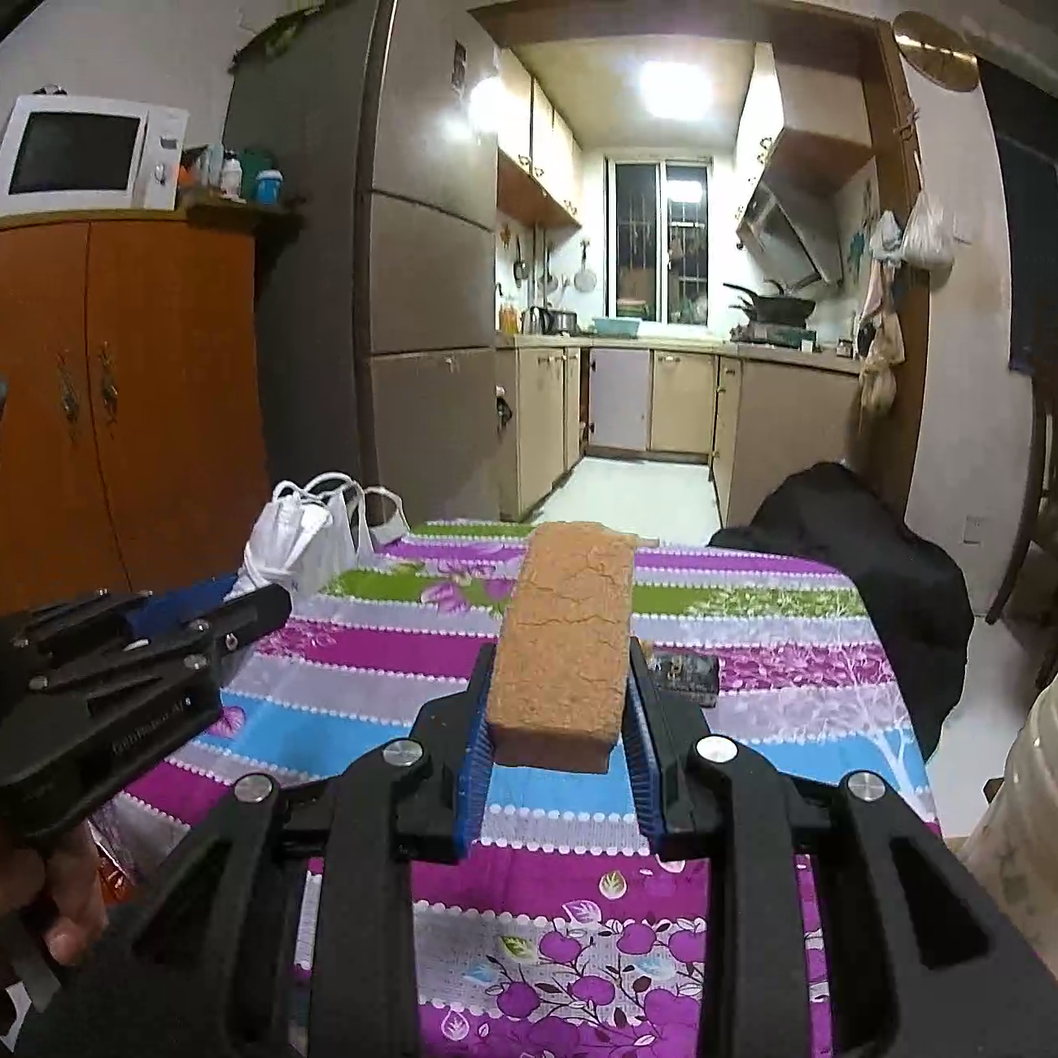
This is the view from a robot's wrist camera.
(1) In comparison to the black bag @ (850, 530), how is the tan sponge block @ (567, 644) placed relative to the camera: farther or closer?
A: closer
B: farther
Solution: A
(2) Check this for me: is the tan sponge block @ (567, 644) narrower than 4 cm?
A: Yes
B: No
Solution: A
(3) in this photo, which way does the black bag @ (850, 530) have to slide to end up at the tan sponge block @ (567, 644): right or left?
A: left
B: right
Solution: A
